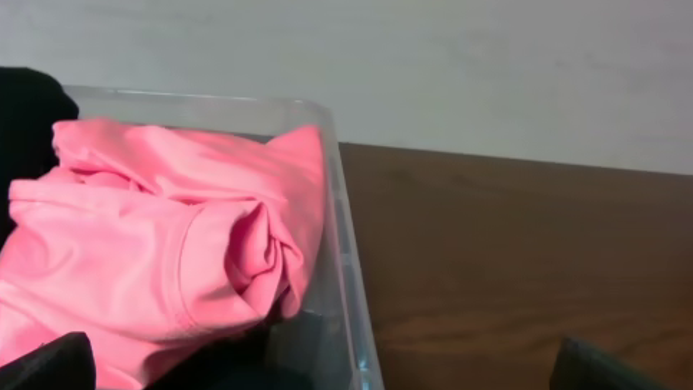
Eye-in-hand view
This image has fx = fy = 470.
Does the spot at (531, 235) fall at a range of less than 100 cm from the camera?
Yes

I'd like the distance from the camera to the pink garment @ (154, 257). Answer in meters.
0.159

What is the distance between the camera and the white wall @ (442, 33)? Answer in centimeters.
55.7

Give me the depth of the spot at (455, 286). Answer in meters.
0.394

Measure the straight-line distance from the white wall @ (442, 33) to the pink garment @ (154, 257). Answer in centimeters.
48.5

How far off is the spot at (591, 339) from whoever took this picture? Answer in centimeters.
35.7

